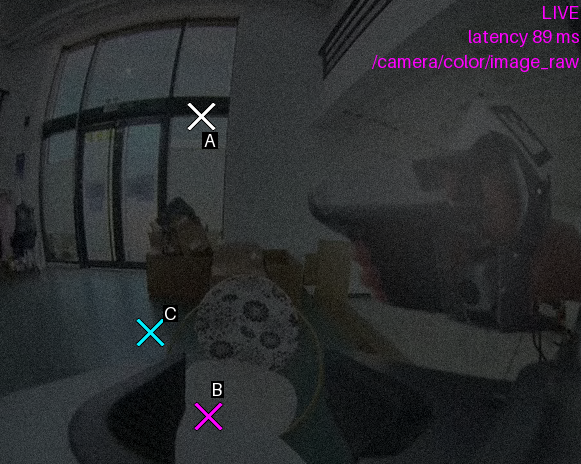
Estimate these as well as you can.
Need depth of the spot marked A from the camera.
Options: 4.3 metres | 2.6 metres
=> 2.6 metres
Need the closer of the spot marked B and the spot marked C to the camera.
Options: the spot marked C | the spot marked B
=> the spot marked B
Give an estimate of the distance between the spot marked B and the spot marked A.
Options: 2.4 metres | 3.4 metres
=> 3.4 metres
